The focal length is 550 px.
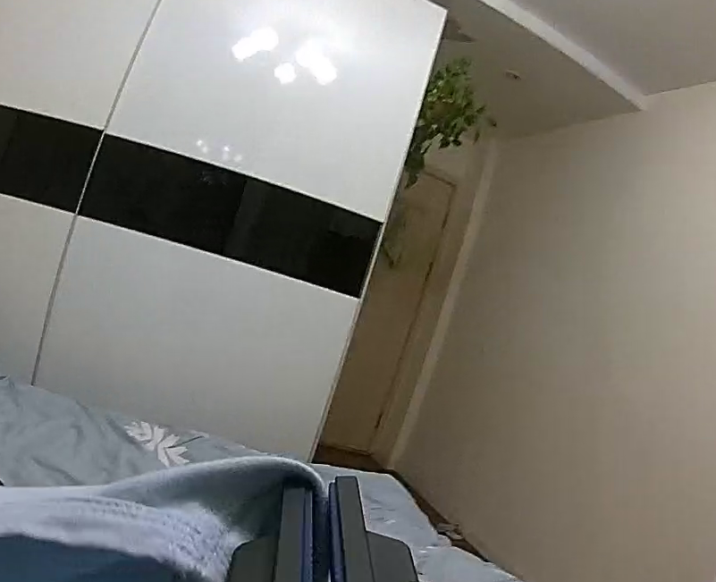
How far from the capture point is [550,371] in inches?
98.73

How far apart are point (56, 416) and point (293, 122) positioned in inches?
47.46

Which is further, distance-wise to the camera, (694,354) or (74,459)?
(694,354)

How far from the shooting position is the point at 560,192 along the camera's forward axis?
284.6cm

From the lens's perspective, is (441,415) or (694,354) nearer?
(694,354)

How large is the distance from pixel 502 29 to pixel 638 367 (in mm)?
1560

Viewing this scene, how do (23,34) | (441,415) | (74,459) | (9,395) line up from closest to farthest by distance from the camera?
(74,459)
(9,395)
(23,34)
(441,415)

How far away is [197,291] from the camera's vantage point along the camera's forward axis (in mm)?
1777

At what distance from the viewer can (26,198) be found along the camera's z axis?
154.0 centimetres

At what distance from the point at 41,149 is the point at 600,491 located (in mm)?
2416

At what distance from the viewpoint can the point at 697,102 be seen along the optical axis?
6.799 ft

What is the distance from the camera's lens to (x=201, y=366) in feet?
5.90

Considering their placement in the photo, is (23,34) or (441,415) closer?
(23,34)

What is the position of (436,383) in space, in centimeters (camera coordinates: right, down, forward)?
(49.6, 56.9, 338.4)

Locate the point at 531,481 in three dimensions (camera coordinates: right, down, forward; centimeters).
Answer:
(81.6, 85.7, 234.2)

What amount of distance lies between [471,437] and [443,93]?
1807 millimetres

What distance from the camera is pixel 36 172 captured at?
5.062ft

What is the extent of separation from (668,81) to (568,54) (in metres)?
0.54

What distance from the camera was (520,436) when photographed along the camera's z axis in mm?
2531

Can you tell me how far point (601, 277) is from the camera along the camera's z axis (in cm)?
239.3

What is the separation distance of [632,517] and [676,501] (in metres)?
0.21

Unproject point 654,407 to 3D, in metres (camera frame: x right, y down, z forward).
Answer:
(1.165, 0.418, 1.883)

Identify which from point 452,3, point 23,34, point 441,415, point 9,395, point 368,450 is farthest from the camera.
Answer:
point 368,450
